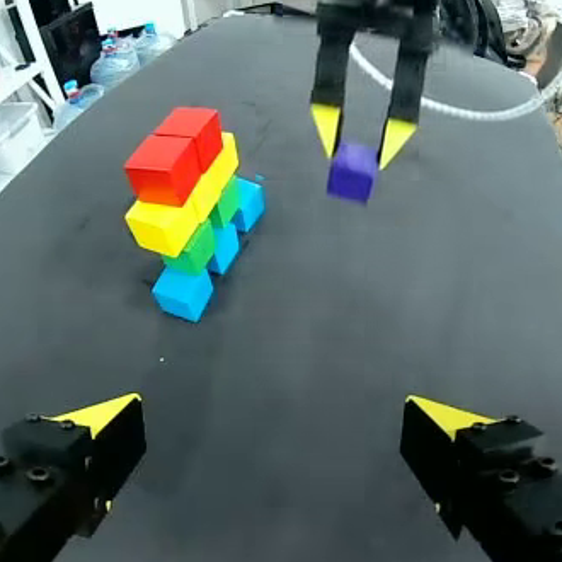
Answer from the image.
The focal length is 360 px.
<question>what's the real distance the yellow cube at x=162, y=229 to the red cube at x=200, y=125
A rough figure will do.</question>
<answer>Approximately 67 millimeters</answer>
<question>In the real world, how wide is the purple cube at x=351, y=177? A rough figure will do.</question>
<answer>Approximately 30 millimeters</answer>
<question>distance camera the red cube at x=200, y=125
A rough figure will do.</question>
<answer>Approximately 201 millimeters</answer>
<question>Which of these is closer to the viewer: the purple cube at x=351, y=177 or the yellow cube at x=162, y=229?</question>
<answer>The yellow cube</answer>
